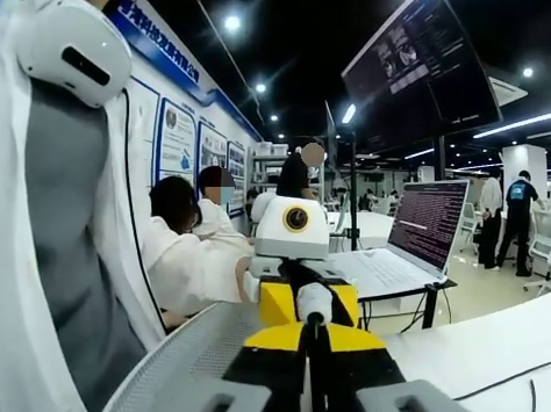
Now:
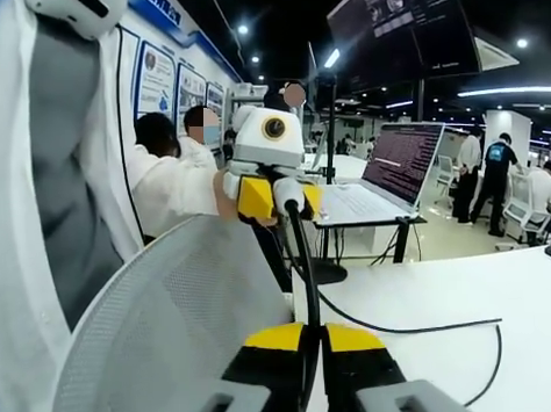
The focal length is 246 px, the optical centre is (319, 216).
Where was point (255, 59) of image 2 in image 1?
[274, 118]
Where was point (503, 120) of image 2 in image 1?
[520, 155]
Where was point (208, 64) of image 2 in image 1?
[228, 122]
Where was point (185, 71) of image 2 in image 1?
[206, 130]
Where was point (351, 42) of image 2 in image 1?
[367, 99]
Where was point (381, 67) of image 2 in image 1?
[400, 125]
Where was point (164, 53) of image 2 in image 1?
[184, 111]
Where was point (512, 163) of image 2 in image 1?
[533, 199]
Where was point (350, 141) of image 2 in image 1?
[372, 195]
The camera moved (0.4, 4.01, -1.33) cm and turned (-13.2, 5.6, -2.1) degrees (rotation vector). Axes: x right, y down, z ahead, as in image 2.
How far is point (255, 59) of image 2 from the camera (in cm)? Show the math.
Match in image 1: (274, 118)
Lens distortion: too large to triangulate
Depth ≈ 407.7 cm
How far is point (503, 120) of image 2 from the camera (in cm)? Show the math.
Match in image 1: (520, 155)
Lens distortion: too large to triangulate
Depth ≈ 440.7 cm
